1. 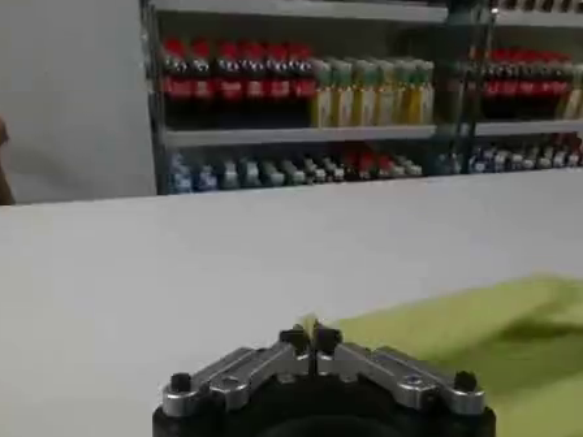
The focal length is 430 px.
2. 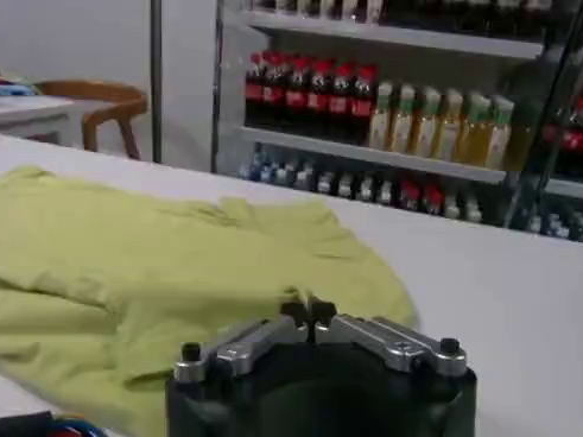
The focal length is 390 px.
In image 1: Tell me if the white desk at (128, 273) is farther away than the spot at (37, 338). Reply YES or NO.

YES

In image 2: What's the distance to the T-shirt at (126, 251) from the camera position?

~39.1 cm

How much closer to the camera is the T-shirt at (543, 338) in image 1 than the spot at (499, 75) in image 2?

111.9 cm

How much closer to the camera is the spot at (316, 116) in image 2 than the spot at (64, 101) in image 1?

31.1 cm

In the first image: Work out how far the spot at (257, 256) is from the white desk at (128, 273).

~12.0 cm

